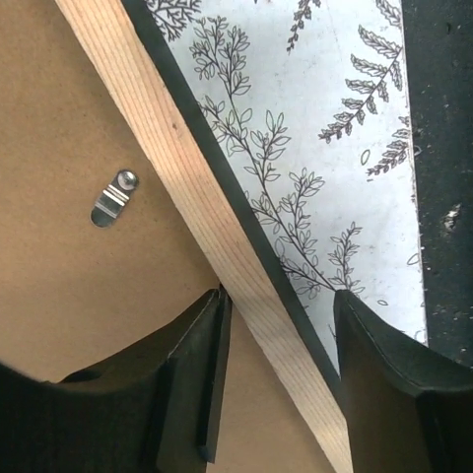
Where is the brown backing board seen at (24,288) left-right relative to the gripper fingers, and how far (millimeters)? Roughly is fine.

Left: 93 millimeters.

Sideways move to line up with the small metal clip seen at (113,197), please. Report lengths in millimeters. Roughly is fine.

Left: 54 millimeters.

Please estimate how far the small metal clip seen at (113,197) lies ahead of the gripper tips along its pointing axis. Report lengths in millimeters. Roughly is fine.

15 millimeters.

